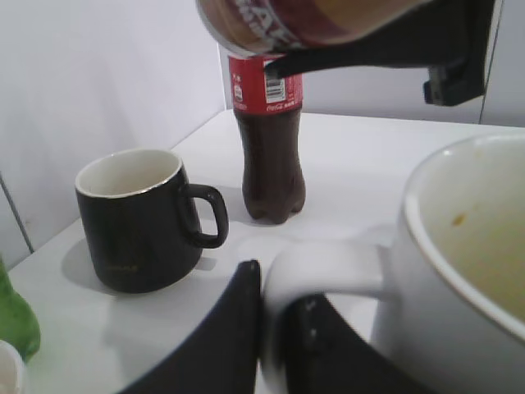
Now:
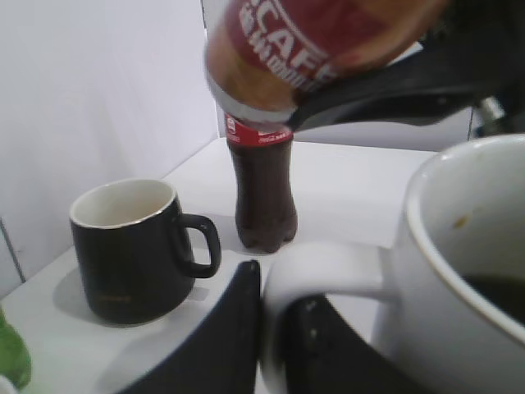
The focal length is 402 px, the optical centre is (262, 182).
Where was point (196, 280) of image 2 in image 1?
[203, 250]
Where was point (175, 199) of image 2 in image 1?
[182, 169]
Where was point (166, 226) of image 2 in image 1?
[173, 196]
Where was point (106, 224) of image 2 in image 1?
[112, 193]
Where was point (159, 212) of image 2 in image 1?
[165, 181]
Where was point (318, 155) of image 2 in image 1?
[327, 126]
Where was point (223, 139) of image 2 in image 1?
[230, 110]
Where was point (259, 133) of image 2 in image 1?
[267, 100]
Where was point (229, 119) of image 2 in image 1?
[236, 86]
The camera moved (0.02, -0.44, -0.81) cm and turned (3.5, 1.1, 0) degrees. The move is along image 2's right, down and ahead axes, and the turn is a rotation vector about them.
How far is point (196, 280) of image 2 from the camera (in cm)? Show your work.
Same point in image 1: (203, 250)
Lens distortion: small
Corrected for the turn = (203, 250) rotated by (-3.5, -1.1, 0) degrees = (194, 276)
Shift in y = 276 - 280 = -4 px, too small to triangulate
Depth by eye ≈ 35.9 cm
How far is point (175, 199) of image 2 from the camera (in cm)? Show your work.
Same point in image 1: (182, 169)
Lens distortion: small
Corrected for the turn = (182, 169) rotated by (-3.5, -1.1, 0) degrees = (174, 194)
Shift in y = 194 - 199 = -5 px, too small to triangulate
Depth by eye ≈ 32.3 cm
